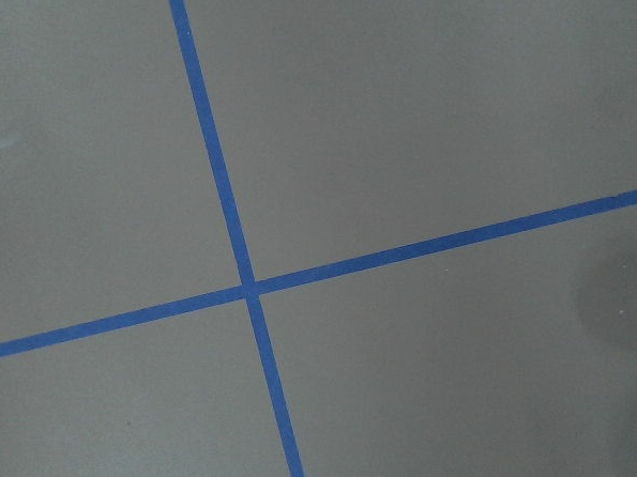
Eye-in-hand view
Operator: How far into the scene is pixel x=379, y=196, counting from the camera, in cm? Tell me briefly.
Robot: The camera is 35.4 centimeters from pixel x=379, y=196.
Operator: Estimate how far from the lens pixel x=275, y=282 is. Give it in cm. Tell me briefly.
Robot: Looks like 35.8 centimeters.
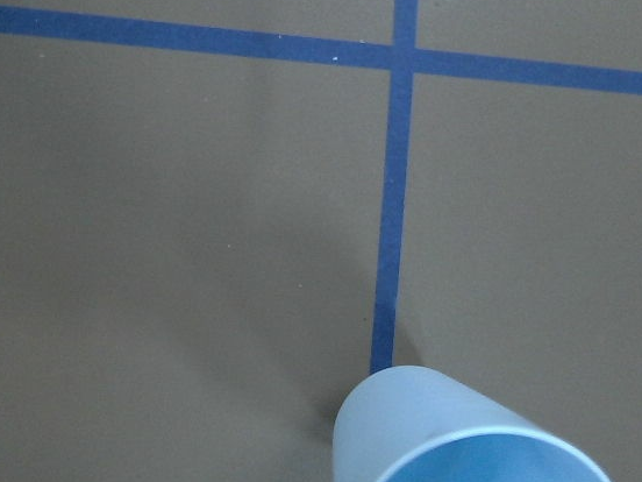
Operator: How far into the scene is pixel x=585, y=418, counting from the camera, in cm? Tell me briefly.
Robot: The camera is 25.8 centimeters from pixel x=585, y=418.
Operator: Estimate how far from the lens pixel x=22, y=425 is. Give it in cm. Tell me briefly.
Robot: Looks like 21.0 centimeters.
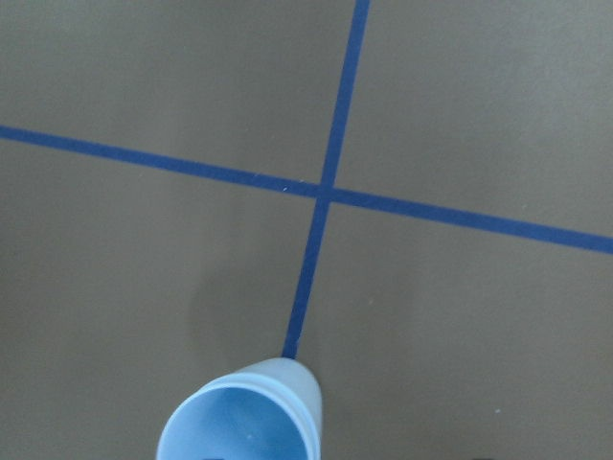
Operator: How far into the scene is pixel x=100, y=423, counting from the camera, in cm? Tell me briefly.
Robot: The camera is 34.1 centimeters from pixel x=100, y=423.
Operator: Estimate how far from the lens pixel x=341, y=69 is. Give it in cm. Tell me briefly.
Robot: Looks like 33.5 centimeters.
